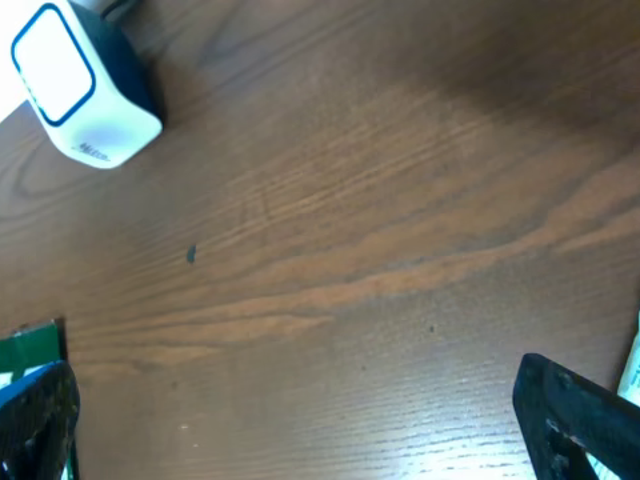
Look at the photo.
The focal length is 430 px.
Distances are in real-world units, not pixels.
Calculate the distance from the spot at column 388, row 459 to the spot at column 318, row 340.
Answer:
approx. 87 millimetres
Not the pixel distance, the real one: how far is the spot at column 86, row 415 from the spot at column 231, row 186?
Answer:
approx. 278 millimetres
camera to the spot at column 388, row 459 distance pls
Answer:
approx. 278 millimetres
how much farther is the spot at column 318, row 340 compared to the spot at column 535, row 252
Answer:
approx. 56 millimetres
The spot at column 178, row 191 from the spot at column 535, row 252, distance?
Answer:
approx. 281 millimetres
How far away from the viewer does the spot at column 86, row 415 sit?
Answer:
approx. 412 millimetres
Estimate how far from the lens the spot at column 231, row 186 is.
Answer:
approx. 349 millimetres
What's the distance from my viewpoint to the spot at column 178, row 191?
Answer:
approx. 375 millimetres
